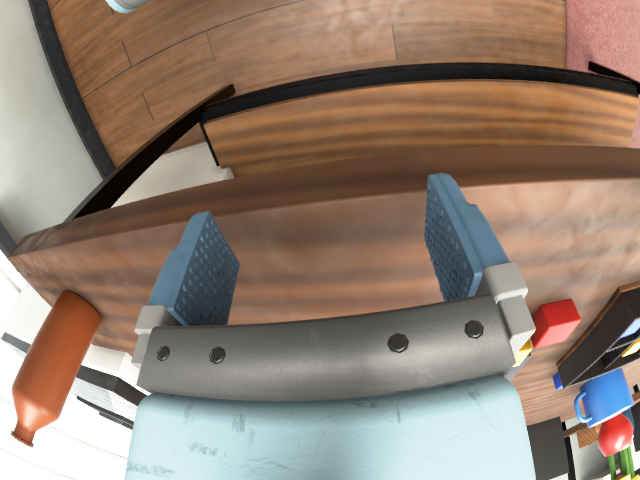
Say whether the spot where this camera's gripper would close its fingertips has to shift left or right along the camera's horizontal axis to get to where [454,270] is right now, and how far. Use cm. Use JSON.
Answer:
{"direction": "right", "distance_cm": 4.5}

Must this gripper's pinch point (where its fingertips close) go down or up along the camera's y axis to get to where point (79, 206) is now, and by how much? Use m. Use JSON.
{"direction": "up", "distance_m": 0.050}

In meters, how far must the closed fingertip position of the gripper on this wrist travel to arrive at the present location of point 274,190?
0.062

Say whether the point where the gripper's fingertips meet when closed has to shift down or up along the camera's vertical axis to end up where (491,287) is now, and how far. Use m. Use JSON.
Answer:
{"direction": "down", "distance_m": 0.020}

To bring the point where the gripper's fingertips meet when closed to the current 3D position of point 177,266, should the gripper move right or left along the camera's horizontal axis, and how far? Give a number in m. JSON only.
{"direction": "left", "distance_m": 0.054}

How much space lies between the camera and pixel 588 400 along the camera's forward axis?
362mm

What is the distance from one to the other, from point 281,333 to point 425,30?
105.5 cm

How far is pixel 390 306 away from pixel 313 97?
60.8 centimetres

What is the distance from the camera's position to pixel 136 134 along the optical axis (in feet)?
3.569

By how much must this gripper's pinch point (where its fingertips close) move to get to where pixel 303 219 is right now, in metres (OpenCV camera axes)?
(-0.010, -0.005, 0.037)

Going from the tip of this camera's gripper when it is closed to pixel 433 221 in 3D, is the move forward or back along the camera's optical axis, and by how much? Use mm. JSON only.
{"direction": "back", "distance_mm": 18}

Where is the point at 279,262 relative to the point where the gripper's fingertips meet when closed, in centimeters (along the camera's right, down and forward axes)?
(-2.8, 2.2, 6.3)

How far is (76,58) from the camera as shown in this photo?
808 mm

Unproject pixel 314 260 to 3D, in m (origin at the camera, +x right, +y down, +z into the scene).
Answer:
(-0.004, 0.013, 0.190)

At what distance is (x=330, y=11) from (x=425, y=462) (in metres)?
1.054

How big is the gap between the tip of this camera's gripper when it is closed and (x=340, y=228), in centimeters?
4.0

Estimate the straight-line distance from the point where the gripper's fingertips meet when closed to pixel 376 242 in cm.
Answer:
5.6

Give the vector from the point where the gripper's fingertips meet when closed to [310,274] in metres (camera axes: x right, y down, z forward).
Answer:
(-0.007, 0.031, 0.069)

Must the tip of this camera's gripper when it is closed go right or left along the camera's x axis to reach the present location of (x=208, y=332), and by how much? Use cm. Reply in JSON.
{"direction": "left", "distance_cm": 3.0}

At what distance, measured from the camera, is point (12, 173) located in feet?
2.121
